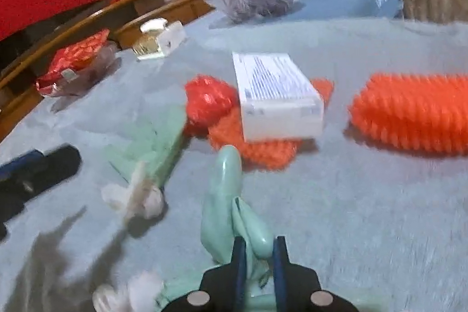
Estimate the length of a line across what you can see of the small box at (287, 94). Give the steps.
Real size ≈ 5.4 cm
Edge pixels: (239, 97), (318, 93)
Apparent size = √((318 - 239)² + (97 - 93)²) = 79 px
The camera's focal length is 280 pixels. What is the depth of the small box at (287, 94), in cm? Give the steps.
Depth = focal length × real size / apparent size = 280 × 5.4 / 79 = 19.1 cm
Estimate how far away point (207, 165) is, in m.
0.236
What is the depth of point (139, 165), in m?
0.190
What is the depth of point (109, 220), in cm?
22.2
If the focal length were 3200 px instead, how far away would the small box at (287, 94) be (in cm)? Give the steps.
Depth = focal length × real size / apparent size = 3200 × 5.4 / 79 = 218.7 cm
